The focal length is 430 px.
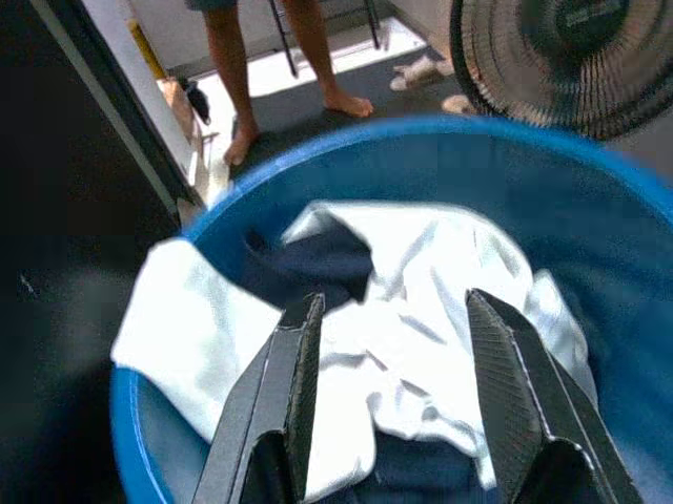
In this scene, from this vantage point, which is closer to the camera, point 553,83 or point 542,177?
point 542,177

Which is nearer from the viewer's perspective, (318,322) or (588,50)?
(318,322)

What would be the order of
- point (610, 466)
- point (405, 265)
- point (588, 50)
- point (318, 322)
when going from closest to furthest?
point (610, 466), point (318, 322), point (405, 265), point (588, 50)

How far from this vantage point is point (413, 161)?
325mm

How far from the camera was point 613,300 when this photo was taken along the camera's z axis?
266mm

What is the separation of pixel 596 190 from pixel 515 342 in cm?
20.9

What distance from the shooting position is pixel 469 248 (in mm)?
318

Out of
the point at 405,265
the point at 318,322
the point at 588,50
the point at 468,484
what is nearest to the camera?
the point at 318,322

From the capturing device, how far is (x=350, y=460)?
0.838 ft

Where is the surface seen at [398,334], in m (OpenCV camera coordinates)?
(0.040, 0.058, 0.303)

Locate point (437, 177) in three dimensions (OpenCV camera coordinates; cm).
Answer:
(7.3, -5.6, 32.7)

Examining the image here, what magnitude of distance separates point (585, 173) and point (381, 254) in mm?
143

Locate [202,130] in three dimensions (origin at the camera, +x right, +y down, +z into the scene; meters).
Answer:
(-0.505, -0.439, 1.560)

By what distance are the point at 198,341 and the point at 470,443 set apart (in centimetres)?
17.9

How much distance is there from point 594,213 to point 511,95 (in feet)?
1.27

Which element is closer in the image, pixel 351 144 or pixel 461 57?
pixel 351 144

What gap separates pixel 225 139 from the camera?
153.7cm

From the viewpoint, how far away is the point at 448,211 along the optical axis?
33.8cm

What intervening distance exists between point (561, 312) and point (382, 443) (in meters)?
0.15

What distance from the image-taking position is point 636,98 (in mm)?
563

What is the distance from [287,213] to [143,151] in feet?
2.86

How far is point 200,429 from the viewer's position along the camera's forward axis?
0.815 ft

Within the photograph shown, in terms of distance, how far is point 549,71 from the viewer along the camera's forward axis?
56.5 centimetres
